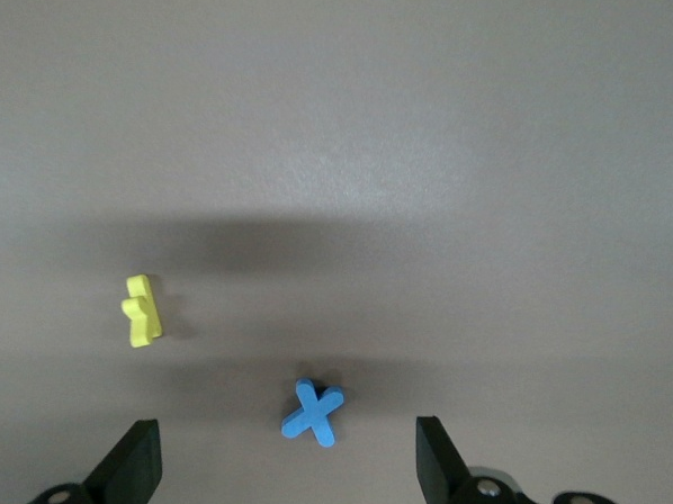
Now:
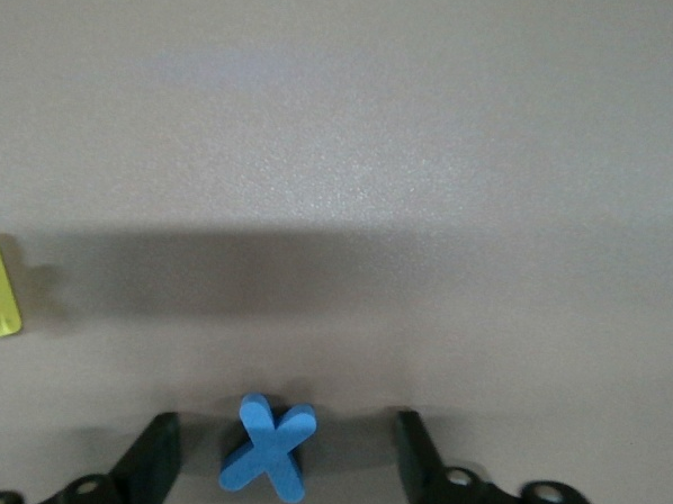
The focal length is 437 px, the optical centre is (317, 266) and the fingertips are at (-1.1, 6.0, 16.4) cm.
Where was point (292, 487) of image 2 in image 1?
[327, 437]
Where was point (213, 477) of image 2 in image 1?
[277, 428]
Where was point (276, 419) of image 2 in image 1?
[318, 394]
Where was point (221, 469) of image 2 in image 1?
[282, 424]
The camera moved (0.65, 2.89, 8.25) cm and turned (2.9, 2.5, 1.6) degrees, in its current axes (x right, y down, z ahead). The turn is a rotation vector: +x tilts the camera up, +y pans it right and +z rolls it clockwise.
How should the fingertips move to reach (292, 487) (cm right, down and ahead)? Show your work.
Match in image 1: (327, 437)
Lens distortion: small
Corrected for the turn = (327, 437) rotated by (-2.9, -2.5, -1.6) degrees = (313, 463)
Parallax in y = 463 - 487 = -24 px
Pixels from centre = 463 - 266 = 197 px
Depth = (focal length * move down - pixels from centre * move ahead) / parallax = (437 * 2.89 - 197 * 8.25) / (-24) = (1262.93 - 1625.25) / (-24) = -362.32 / (-24) = 15.1 cm
Right of the camera = (x - centre x) * depth / focal length = (292 - 317) * 15.1 / 437 = -0.9 cm
Down from the camera = (y - centre y) * depth / focal length = (487 - 266) * 15.1 / 437 = 7.6 cm
From the fingertips = (right, down, depth) - fingertips = (-0.9, 7.6, 15.1) - (-1.1, 6.0, 16.4) = (0.2, 1.6, -1.3) cm
Between the fingers? maybe
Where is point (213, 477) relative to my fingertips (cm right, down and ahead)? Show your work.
Match in image 1: (277, 428)
Lens distortion: small
Corrected for the turn = (277, 428) rotated by (-2.9, -2.5, -1.6) degrees = (262, 456)
Parallax in x = 262 - 213 = 49 px
Pixels from centre = 262 - 317 = -55 px
Depth = (focal length * move right - pixels from centre * move ahead) / parallax = (437 * 0.65 - (-55) * 8.25) / 49 = (284.05 - (-453.75)) / 49 = 737.8 / 49 = 15.1 cm
Right of the camera = (x - centre x) * depth / focal length = (213 - 317) * 15.1 / 437 = -3.6 cm
Down from the camera = (y - centre y) * depth / focal length = (477 - 266) * 15.1 / 437 = 7.3 cm
From the fingertips = (right, down, depth) - fingertips = (-3.6, 7.3, 15.1) - (-1.1, 6.0, 16.4) = (-2.5, 1.3, -1.3) cm
Between the fingers? maybe
